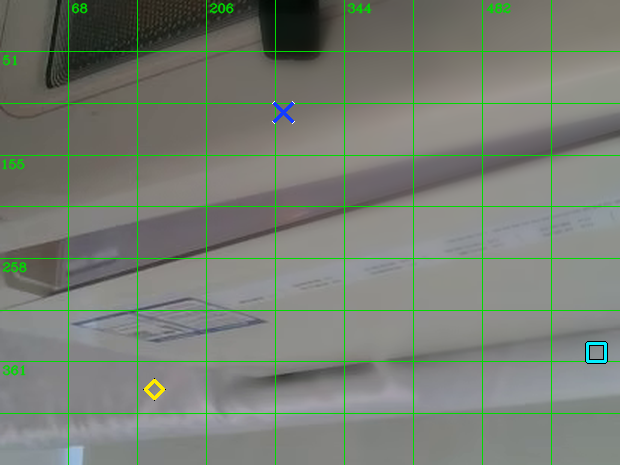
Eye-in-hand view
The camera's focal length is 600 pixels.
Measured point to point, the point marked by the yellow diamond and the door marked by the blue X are 498 mm apart.
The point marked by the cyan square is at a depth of 397 mm.
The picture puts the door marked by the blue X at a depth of 173 mm.
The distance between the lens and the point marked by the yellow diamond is 607 mm.
